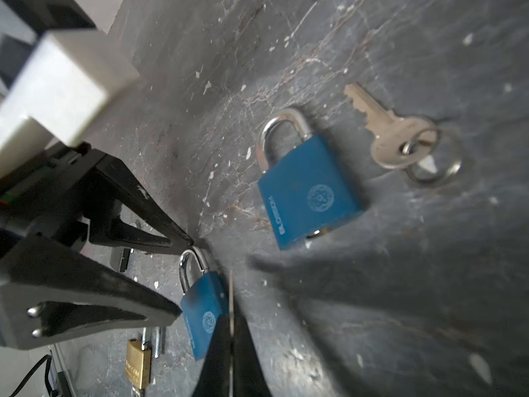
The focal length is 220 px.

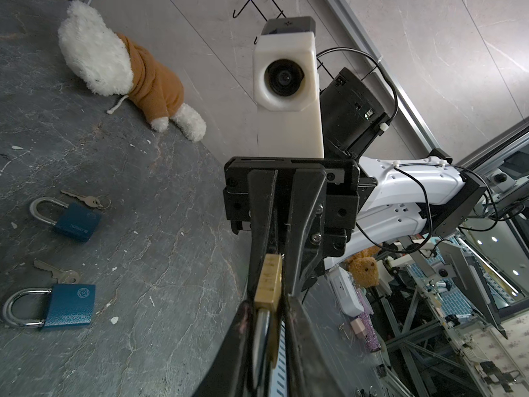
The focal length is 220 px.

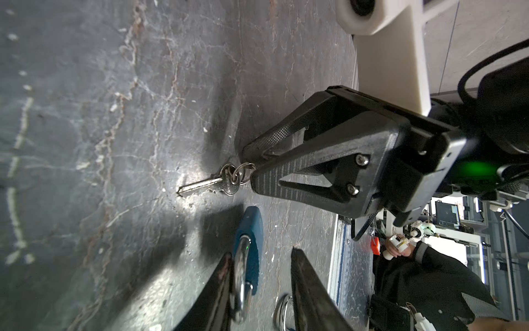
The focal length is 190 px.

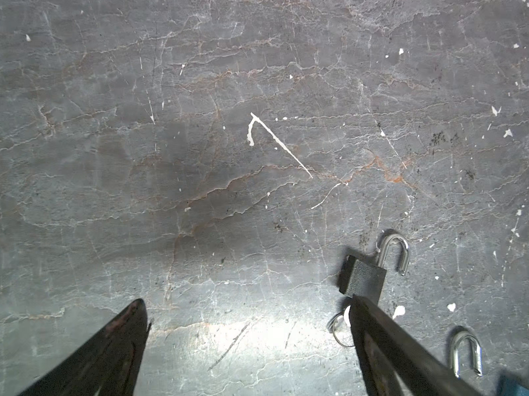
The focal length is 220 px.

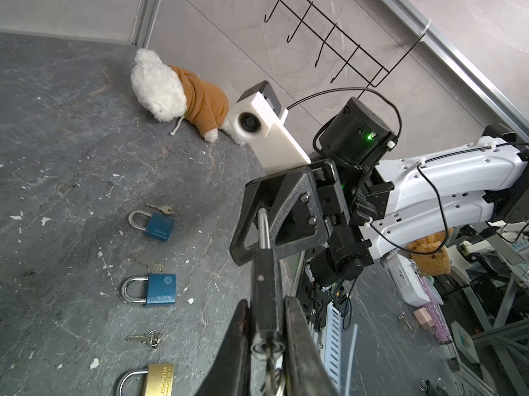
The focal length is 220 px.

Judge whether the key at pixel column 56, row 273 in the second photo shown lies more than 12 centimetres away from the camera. yep
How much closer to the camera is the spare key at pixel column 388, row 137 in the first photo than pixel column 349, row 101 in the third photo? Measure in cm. 3.5 centimetres
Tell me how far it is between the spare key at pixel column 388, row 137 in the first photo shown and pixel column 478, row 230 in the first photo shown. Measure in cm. approx. 3.8 centimetres
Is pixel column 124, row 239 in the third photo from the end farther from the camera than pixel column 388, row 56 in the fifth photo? nope
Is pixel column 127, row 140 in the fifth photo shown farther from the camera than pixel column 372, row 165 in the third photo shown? yep
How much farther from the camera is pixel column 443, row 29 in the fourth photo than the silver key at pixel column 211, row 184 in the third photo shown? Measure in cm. 10.8 centimetres
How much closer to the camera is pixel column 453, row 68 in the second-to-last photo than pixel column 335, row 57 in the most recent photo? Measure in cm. 33.8 centimetres
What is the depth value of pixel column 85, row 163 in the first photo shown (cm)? approx. 12.5 centimetres
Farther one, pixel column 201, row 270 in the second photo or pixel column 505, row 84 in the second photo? pixel column 505, row 84 in the second photo
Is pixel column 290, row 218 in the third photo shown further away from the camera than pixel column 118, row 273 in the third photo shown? yep
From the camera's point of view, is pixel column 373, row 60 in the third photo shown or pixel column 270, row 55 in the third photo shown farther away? pixel column 270, row 55 in the third photo shown
